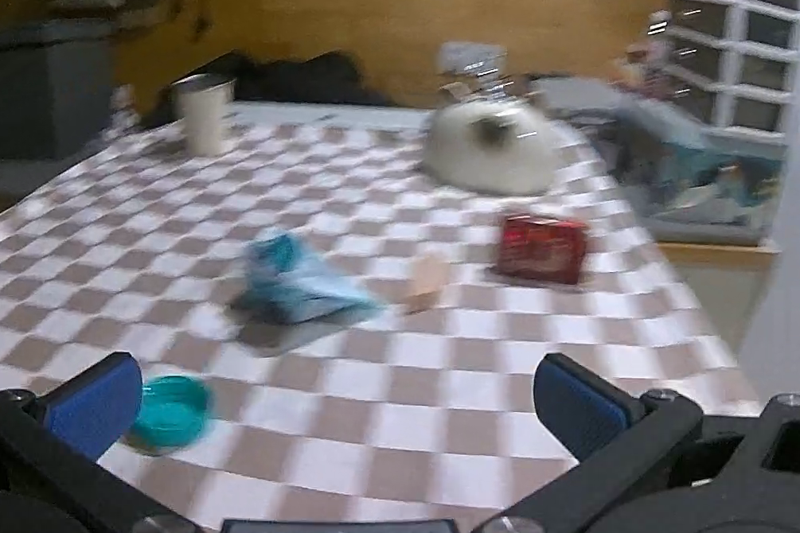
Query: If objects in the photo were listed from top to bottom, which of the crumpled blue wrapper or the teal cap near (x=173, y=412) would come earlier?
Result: the crumpled blue wrapper
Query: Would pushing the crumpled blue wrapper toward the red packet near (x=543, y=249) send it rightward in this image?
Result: yes
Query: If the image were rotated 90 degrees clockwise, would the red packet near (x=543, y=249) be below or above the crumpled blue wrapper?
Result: below
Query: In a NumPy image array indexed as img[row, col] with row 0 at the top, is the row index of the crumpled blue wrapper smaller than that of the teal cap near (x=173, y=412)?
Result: yes
